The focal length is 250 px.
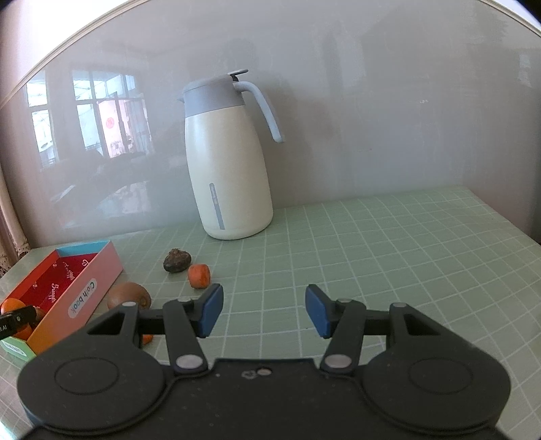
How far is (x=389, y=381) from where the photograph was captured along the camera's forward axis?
4.6 cm

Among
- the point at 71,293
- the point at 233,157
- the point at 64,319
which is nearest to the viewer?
the point at 64,319

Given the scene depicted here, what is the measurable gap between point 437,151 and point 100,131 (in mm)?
775

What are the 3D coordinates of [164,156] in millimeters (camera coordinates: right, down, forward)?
(-214, -158, 493)

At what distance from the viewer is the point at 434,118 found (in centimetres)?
42.0

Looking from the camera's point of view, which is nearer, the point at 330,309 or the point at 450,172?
the point at 330,309

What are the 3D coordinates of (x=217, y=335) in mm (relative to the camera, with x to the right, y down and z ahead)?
(-49, 108, 242)

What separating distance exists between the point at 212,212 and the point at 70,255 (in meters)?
0.305

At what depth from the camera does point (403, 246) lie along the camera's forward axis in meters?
0.320

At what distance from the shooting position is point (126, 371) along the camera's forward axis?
47mm

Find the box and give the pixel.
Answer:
(61, 291)

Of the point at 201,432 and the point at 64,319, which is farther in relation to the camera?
the point at 64,319

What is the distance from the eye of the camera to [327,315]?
9.3 centimetres

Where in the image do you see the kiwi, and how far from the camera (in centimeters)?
(130, 295), 25.8 centimeters

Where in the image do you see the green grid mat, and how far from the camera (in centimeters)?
[388, 253], 31.3 centimeters

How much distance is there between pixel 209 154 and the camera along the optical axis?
364 mm

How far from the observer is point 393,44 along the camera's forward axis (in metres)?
0.362

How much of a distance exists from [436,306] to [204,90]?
0.413 metres

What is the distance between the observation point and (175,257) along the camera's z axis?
0.353 m

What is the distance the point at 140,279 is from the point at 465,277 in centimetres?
45.8
